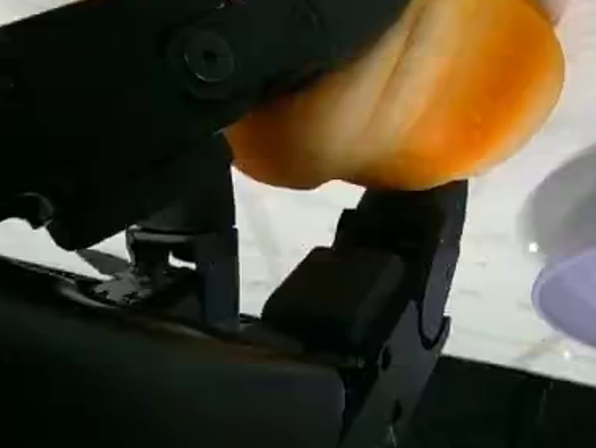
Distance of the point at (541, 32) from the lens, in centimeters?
Depth: 11.4 cm.
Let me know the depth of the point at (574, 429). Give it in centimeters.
It's 73.2 cm away.
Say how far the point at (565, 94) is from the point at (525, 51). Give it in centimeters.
approx 3.9 cm
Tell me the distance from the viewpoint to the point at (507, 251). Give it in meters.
I'd estimate 0.250 m.
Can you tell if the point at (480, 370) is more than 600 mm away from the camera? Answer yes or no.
Yes.
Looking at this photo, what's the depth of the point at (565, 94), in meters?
0.146 m or so.
